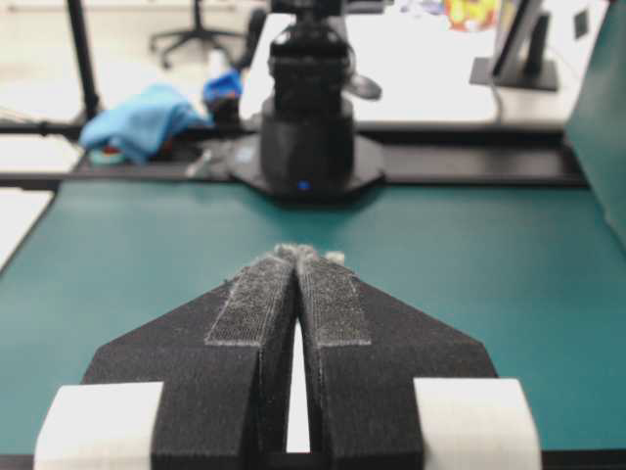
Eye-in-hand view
From this vantage point, how far off is pixel column 375, row 390 (inches)?
Answer: 3.1
Can you tell how far pixel column 480, row 276 is from the camera (inches)?
Answer: 26.4
For the log: distance between pixel column 183, row 48 and pixel column 281, row 301 (inches)?
Answer: 161.1
Report the point-to-point distance between pixel column 408, row 251 and pixel column 375, row 390. In inches, please.
Answer: 25.3
Please tell me the depth of pixel column 408, row 251 as seen from the camera. In inches, please.
Answer: 28.1
Depth comparison between pixel column 281, row 301 and pixel column 183, row 48: which is farther?
Answer: pixel column 183, row 48
Which one is deeper in the image, pixel column 519, row 106 or pixel column 221, row 16?
Answer: pixel column 221, row 16
